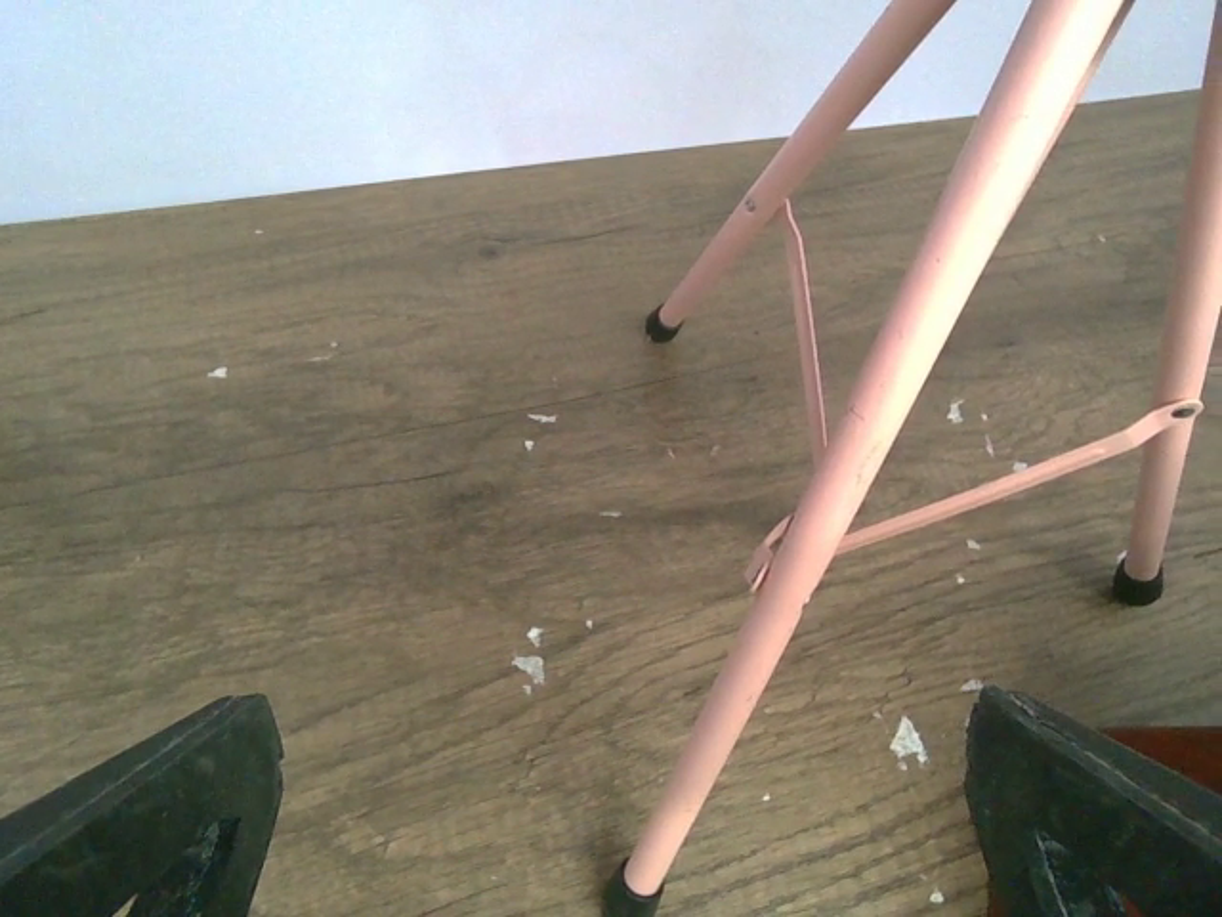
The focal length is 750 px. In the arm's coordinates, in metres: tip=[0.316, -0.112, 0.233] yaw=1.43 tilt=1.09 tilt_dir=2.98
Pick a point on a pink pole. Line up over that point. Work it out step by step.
Pink pole: at (1062, 33)
Spot straight below the gripper: below the picture
Offset right in the picture ≈ 0.076 m
Offset up in the picture ≈ 0.109 m
Picture right, in the arm's axes = (cos(yaw), sin(yaw)) = (cos(1.43), sin(1.43)) = (0.140, 0.990)
Picture up, in the arm's axes = (-sin(yaw), cos(yaw)) = (-0.990, 0.140)
Move = offset right * picture right + offset up * picture up = 0.076 * (0.140, 0.990) + 0.109 * (-0.990, 0.140) = (-0.097, 0.090) m
Goal = tip + move = (0.316, -0.112) + (-0.097, 0.090) = (0.219, -0.022) m
Length of the move = sqrt((-0.097)^2 + 0.090^2) = 0.132 m
Lined up before the move (within 0.02 m)? 0.132 >= 0.02, so no
